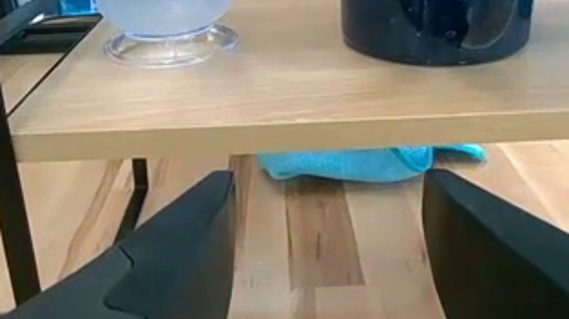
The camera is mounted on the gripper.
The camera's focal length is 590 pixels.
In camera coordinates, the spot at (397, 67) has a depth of 25.3 cm.
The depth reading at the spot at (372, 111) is 21.6 cm.
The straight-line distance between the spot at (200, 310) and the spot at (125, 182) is 40.1 cm.
